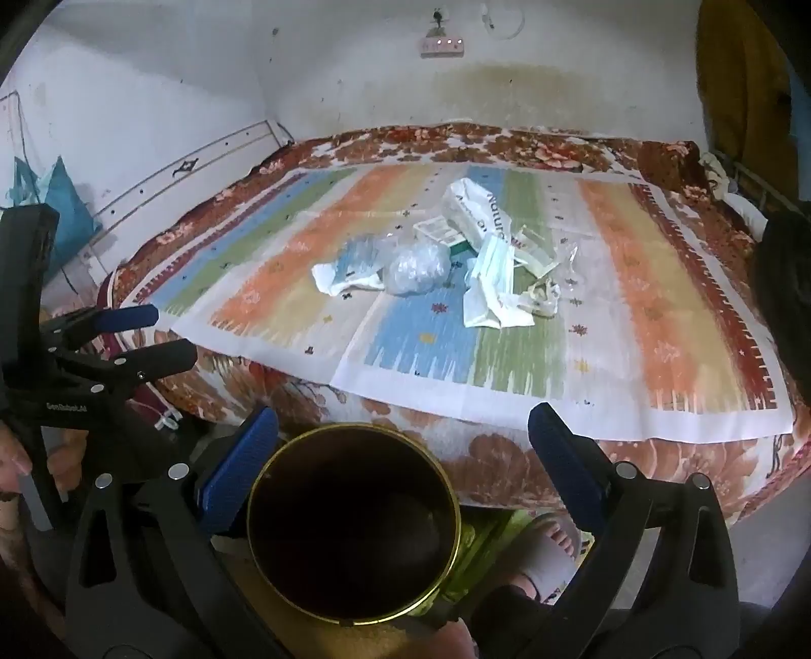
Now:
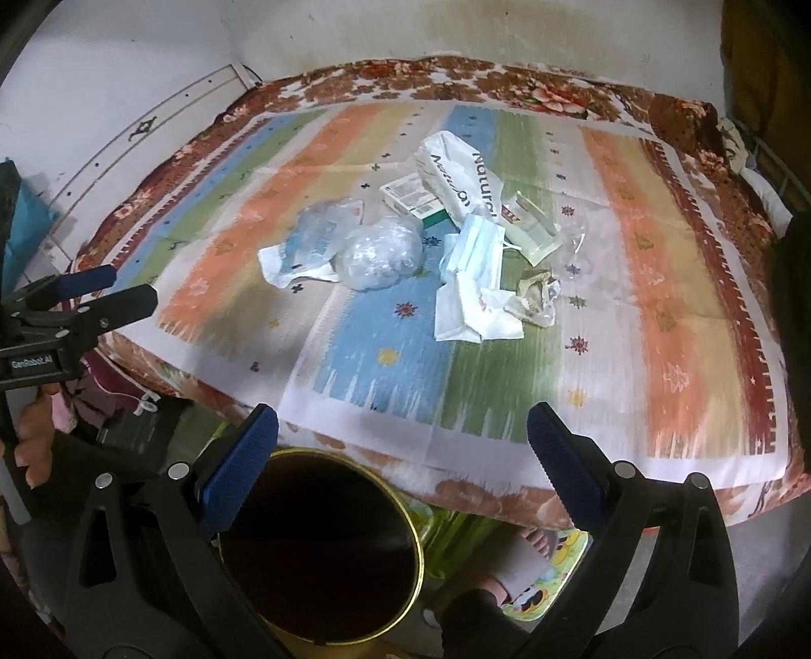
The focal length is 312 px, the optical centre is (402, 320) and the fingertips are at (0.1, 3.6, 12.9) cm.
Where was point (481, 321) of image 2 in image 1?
[500, 313]
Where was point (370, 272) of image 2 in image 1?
[413, 277]
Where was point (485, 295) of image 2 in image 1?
[502, 297]
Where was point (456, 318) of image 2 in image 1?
[480, 308]
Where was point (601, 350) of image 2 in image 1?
[599, 334]
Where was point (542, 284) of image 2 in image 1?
[545, 286]
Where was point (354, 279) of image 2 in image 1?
[399, 283]
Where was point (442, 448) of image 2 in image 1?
[474, 405]
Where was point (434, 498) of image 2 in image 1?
[468, 461]
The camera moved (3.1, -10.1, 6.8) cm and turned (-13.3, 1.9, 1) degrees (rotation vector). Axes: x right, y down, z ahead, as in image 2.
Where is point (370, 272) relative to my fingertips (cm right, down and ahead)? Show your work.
Match in image 1: (413, 277)
Lens distortion: small
Without the rotation = (413, 277) rotated by (13.3, -1.9, -1) degrees = (402, 199)
Shift in y = 199 − 272 = -73 px
Pixels from centre = 199 − 320 = -121 px
Depth = (focal length × move down − pixels from centre × move ahead) / shift = (312 × (-10.1) − (-121) × 6.8) / (-73) = (-3151.2 − (-822.8)) / (-73) = -2328.4 / (-73) = 31.9 cm
Right of the camera = (x − centre x) × depth / focal length = (370 − 402) × 31.9 / 312 = -3.3 cm
Down from the camera = (y − centre y) × depth / focal length = (272 − 320) × 31.9 / 312 = -4.9 cm
Offset = (right, down, depth) − fingertips = (-3.3, -4.9, 31.9) − (0.1, 3.6, 12.9) = (-3.4, -8.5, 19.0) cm
Between the fingers? no
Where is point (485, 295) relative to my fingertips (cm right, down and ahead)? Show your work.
Match in image 1: (502, 297)
Lens distortion: small
Without the rotation = (502, 297) rotated by (13.3, -1.9, -1) degrees = (494, 220)
Shift in y = 220 − 295 = -75 px
Pixels from centre = 220 − 320 = -100 px
Depth = (focal length × move down − pixels from centre × move ahead) / shift = (312 × (-10.1) − (-100) × 6.8) / (-75) = (-3151.2 − (-680)) / (-75) = -2471.2 / (-75) = 32.9 cm
Right of the camera ≈ 9.0 cm
Down from the camera ≈ -2.8 cm
Offset = (right, down, depth) − fingertips = (9.0, -2.8, 32.9) − (0.1, 3.6, 12.9) = (8.9, -6.4, 20.0) cm
Between the fingers? no
